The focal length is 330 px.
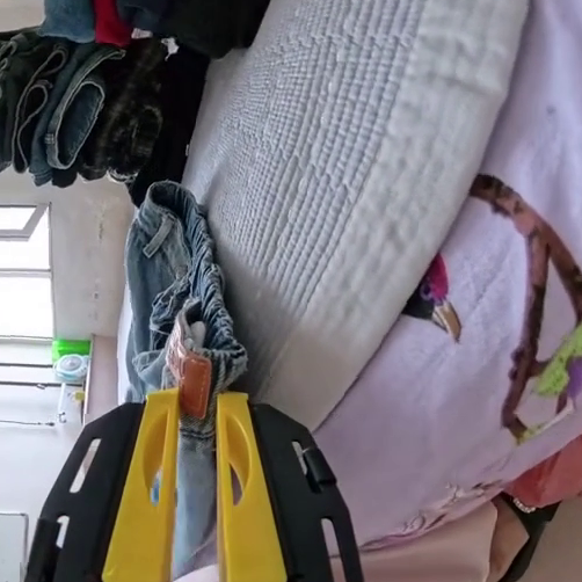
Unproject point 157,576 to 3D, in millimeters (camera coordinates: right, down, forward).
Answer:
(-23, 54, 42)

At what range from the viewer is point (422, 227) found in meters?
0.124

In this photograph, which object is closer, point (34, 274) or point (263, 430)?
point (263, 430)

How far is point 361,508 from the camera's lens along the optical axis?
144mm

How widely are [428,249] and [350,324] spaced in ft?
0.158

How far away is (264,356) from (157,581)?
16.9 cm

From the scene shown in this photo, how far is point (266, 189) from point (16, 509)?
2550 millimetres

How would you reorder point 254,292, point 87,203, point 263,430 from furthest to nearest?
point 87,203 → point 254,292 → point 263,430

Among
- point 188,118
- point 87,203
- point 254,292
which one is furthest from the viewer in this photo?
point 87,203

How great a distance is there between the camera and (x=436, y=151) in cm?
11.8

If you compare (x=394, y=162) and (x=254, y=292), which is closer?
(x=394, y=162)

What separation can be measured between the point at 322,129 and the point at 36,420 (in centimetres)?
285.9

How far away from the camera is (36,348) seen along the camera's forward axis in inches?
95.90

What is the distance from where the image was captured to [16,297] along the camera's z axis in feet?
7.348

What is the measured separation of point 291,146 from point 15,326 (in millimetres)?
3378

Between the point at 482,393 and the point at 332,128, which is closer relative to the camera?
the point at 482,393

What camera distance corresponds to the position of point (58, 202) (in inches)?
76.30

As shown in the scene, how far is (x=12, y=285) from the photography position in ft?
7.084

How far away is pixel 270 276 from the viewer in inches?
8.54

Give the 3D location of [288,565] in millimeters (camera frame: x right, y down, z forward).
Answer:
(3, 54, 52)

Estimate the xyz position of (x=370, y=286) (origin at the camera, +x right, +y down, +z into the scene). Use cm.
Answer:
(3.4, -0.3, 14.3)

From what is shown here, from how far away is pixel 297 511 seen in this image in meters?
0.065

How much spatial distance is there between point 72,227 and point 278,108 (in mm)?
2451
